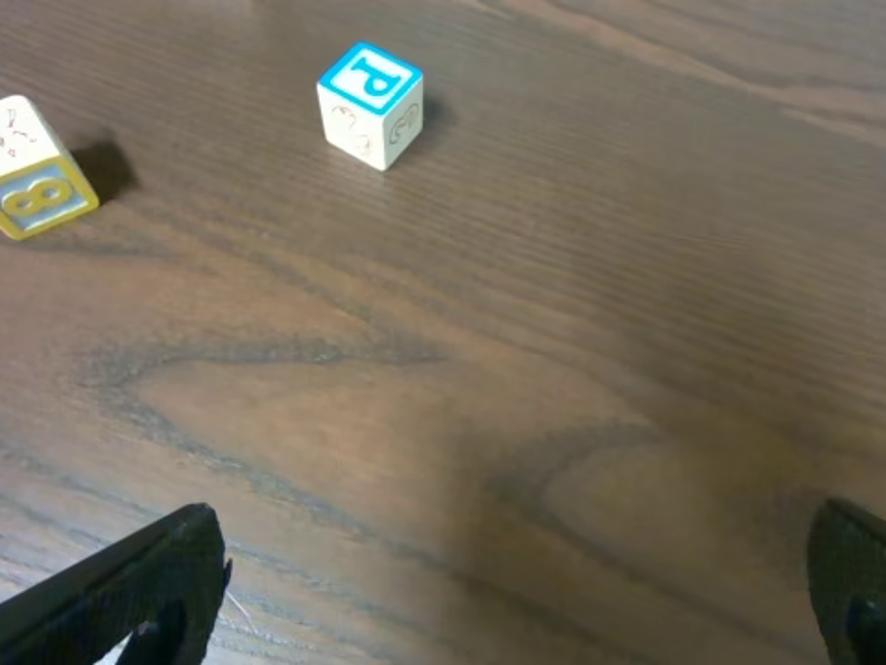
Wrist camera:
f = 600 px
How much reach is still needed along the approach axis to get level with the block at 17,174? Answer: approximately 120 mm
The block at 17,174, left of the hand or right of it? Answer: left
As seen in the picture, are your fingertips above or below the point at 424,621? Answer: above
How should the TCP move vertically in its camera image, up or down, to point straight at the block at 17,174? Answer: up
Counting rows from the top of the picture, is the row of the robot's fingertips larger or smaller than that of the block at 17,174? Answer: larger
